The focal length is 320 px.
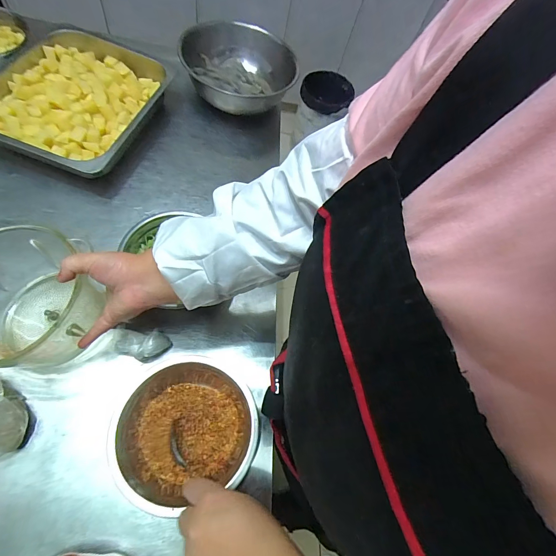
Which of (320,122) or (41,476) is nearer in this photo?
(41,476)

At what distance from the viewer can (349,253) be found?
0.615 ft

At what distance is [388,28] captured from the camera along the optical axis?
146.3 cm

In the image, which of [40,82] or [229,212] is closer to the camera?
[229,212]

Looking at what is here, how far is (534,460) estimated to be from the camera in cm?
11.4

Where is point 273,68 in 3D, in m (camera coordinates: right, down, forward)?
(-0.010, -0.494, 0.753)

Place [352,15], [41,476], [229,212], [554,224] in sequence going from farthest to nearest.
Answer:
[352,15] > [41,476] > [229,212] > [554,224]

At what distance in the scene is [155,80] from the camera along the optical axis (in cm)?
66.8

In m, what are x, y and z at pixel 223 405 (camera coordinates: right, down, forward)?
(-0.076, 0.179, 0.447)

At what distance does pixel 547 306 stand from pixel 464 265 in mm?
35

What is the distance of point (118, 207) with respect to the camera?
22.37 inches

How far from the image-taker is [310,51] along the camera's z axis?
4.773ft

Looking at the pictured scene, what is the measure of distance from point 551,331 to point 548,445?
41mm

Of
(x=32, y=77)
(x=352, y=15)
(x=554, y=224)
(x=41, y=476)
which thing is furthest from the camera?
(x=352, y=15)

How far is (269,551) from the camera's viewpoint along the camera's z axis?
25.6 cm

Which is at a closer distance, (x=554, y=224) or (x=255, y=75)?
(x=554, y=224)

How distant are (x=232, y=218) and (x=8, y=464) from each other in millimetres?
403

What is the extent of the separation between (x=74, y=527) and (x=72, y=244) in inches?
13.20

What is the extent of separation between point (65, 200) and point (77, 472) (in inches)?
16.87

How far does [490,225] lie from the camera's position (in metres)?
0.144

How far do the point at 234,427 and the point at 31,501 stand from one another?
0.248m

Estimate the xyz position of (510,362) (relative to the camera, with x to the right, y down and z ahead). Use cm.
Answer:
(9.5, 3.5, 13.1)

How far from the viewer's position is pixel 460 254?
15.1 cm
